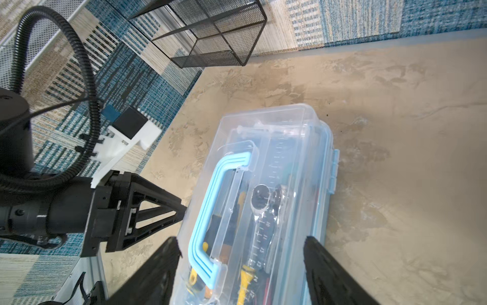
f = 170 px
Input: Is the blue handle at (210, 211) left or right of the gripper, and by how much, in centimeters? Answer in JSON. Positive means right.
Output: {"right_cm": -3.4}
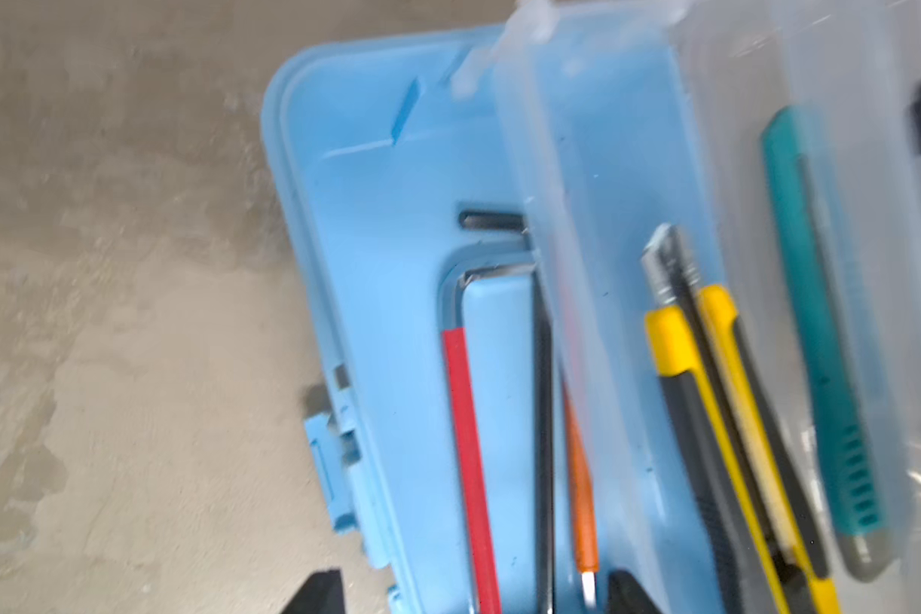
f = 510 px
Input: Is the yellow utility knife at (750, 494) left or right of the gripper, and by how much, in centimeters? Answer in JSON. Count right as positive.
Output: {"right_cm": 9.0}
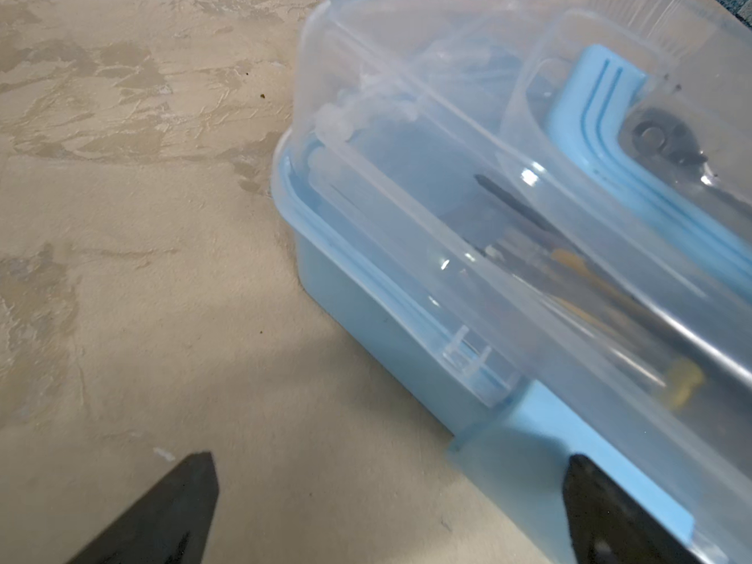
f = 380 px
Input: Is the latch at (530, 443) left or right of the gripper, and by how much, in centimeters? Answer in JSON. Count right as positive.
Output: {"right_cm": 4.0}
